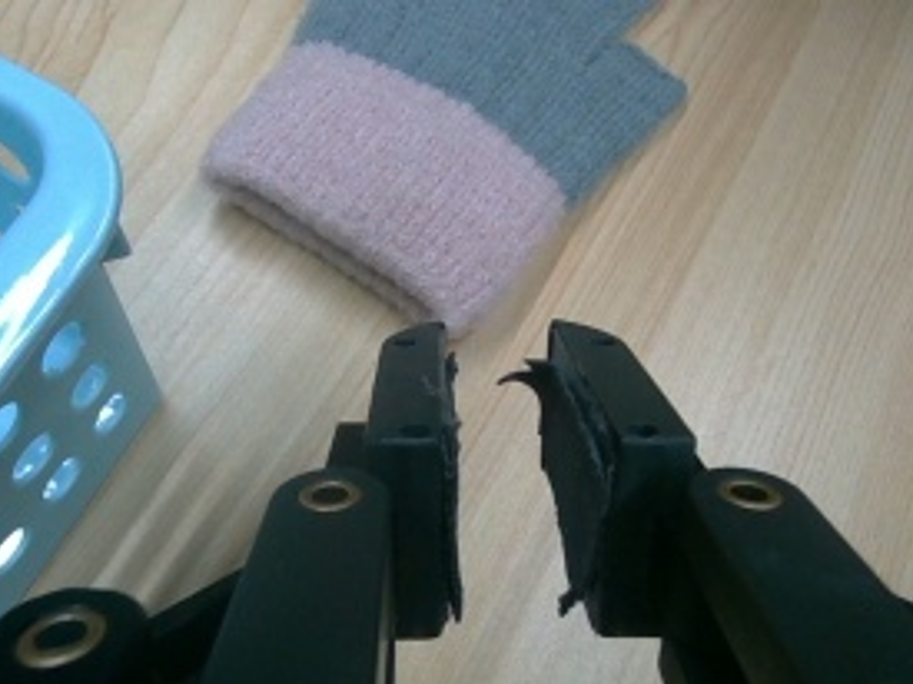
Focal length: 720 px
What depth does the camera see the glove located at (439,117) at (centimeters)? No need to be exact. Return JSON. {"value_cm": 18}
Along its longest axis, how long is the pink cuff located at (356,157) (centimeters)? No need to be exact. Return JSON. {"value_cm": 8}
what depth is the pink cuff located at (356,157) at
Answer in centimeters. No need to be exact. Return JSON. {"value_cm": 17}
